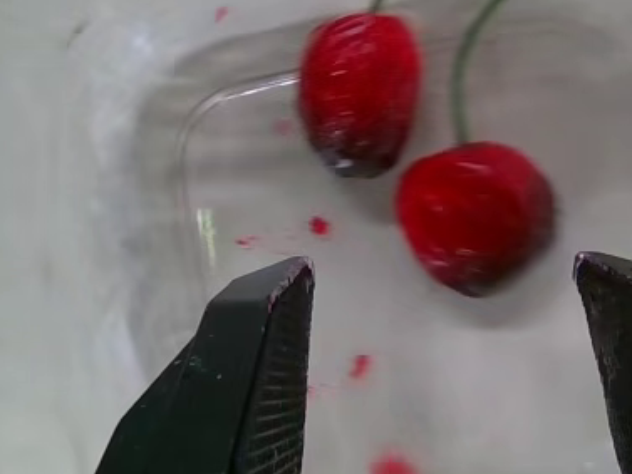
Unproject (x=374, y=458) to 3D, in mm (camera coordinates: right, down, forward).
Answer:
(13, 47, 140)

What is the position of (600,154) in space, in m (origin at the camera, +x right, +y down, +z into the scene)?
(0.059, -0.017, 0.131)

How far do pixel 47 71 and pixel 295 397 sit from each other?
0.11m

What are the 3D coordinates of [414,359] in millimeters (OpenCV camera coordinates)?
(21, 26, 138)

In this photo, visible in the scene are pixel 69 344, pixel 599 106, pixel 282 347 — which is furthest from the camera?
pixel 69 344

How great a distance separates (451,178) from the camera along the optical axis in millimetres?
123

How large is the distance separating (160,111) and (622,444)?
0.11m

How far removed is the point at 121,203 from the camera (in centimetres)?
15.2

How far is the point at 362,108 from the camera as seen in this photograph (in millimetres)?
132

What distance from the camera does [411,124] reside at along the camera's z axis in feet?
0.45

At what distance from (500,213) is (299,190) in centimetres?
4.5

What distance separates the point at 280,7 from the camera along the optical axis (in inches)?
5.57

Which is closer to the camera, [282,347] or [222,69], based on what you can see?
[282,347]

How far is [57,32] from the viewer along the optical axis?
15.2 centimetres

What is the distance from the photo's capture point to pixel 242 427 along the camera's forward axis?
0.07 meters

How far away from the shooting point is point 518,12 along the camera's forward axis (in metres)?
0.13

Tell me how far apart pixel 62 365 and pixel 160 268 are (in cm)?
3.1

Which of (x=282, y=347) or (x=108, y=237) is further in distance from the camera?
(x=108, y=237)

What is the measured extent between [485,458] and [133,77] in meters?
0.11

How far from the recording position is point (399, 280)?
138 millimetres

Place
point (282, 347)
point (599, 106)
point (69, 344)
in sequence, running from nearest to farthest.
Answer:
point (282, 347), point (599, 106), point (69, 344)
